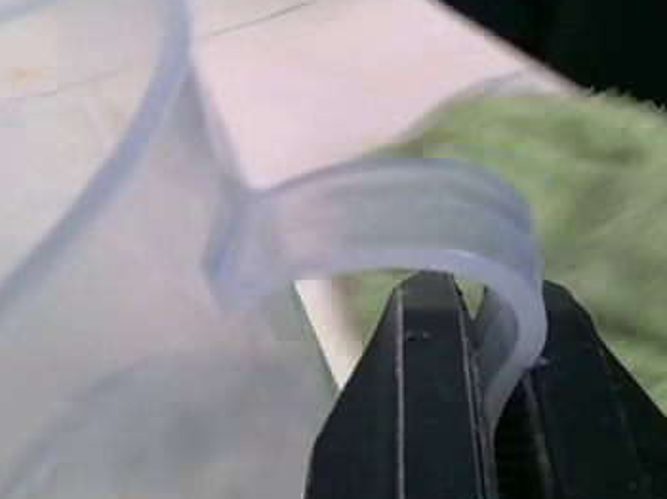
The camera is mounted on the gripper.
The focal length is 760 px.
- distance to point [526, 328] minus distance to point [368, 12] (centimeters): -24.3
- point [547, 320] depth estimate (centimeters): 7.4
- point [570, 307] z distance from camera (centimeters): 7.6
